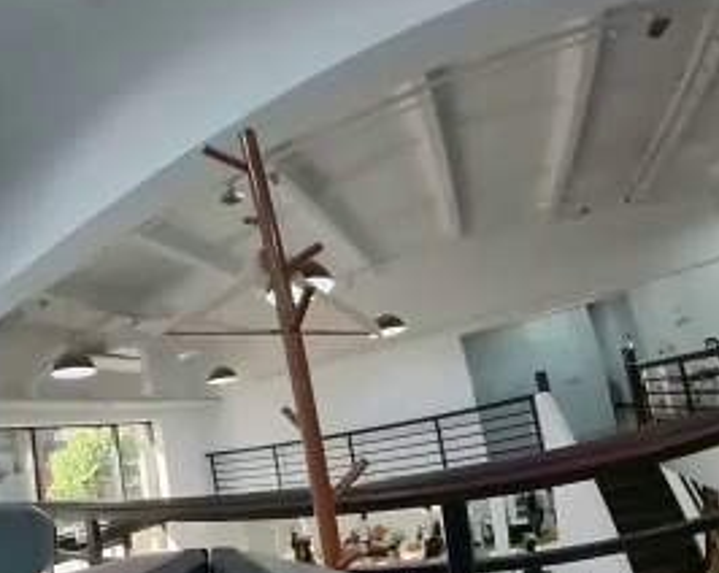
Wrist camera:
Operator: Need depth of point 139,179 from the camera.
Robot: about 1.43 m
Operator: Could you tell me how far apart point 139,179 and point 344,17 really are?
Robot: about 0.95 m
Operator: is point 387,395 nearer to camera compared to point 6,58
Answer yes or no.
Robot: no
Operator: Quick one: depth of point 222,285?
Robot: about 5.62 m
